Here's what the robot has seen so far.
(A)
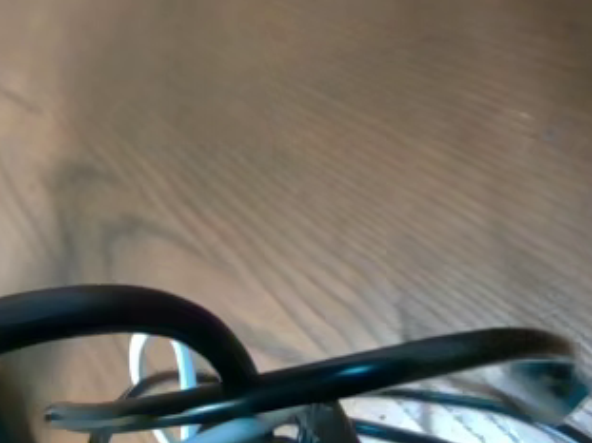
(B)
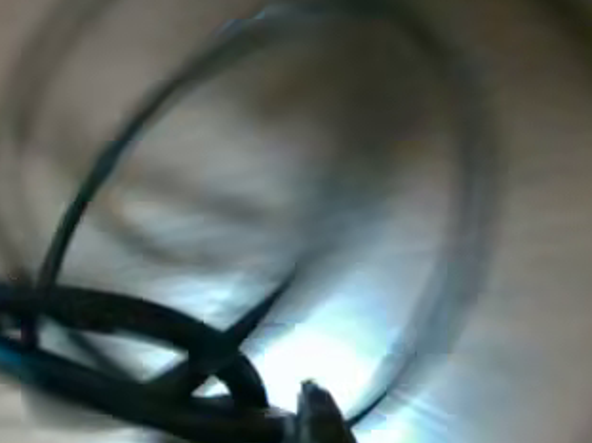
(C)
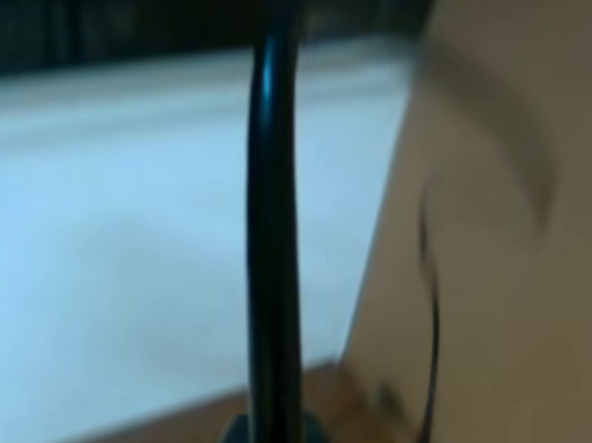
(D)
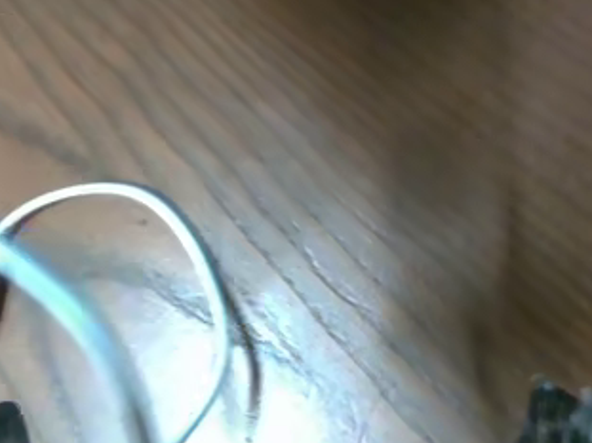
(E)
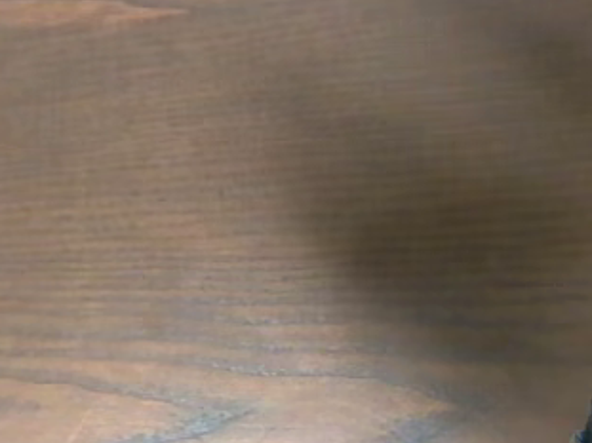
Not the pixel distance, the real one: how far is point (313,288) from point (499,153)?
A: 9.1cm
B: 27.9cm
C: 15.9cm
A: 9.1cm
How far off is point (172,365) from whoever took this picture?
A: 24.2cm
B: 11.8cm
A: 24.2cm
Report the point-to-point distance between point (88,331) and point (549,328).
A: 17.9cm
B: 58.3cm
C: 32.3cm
A: 17.9cm
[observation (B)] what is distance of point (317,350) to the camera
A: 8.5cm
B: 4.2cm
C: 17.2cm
C: 17.2cm
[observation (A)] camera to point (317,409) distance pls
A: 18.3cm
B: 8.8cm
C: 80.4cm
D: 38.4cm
B: 8.8cm
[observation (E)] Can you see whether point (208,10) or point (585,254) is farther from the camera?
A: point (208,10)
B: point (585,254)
A: point (208,10)
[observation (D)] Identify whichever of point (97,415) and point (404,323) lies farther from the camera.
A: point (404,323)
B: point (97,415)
B: point (97,415)
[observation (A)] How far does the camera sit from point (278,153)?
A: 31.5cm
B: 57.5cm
A: 31.5cm
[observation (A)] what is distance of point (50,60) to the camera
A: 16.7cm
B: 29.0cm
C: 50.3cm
C: 50.3cm
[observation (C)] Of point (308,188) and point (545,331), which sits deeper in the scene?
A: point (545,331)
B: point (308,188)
B: point (308,188)
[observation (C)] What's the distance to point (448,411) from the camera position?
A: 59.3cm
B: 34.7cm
A: 59.3cm
